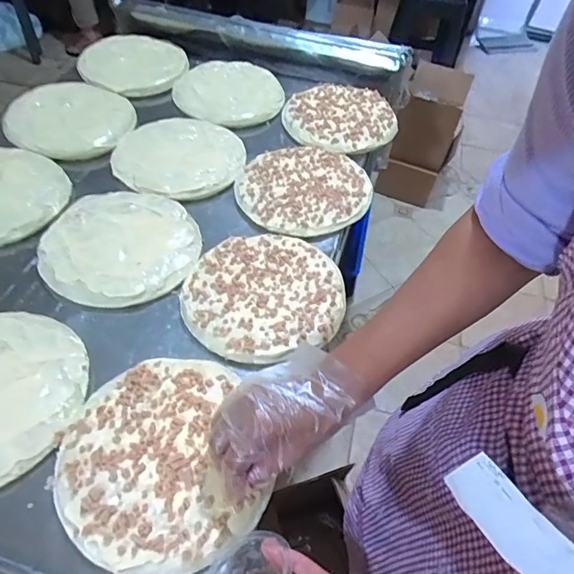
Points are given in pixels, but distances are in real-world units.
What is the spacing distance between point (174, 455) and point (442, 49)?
265.8 centimetres

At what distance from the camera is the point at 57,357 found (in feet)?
1.578

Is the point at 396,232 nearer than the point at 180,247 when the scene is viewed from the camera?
No

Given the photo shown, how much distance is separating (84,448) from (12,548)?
0.092 m

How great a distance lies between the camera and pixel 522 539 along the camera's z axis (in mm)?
266

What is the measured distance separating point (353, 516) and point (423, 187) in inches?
61.39

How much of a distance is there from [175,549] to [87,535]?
0.073 metres

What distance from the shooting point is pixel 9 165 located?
0.644 metres

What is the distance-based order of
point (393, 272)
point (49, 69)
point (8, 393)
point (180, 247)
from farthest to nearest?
point (49, 69) > point (393, 272) > point (180, 247) > point (8, 393)

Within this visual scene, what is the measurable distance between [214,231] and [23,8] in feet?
7.220

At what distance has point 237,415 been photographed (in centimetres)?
36.7

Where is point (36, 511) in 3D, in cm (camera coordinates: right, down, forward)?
(-21.8, 19.6, 39.7)

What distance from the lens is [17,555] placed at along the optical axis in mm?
381

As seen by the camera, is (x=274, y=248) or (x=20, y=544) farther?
(x=274, y=248)

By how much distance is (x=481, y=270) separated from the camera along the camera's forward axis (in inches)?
15.27

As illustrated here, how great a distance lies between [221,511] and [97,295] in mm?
286

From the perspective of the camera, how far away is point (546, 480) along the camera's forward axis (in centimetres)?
29.2

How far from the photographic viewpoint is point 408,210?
187.8cm

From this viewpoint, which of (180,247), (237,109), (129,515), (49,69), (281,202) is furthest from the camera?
(49,69)

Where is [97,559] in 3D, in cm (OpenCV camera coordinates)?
(-15.3, 22.0, 36.8)

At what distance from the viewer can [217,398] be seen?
0.460 m

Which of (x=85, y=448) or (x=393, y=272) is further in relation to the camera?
(x=393, y=272)

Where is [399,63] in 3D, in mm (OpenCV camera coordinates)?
(221, -436, 890)
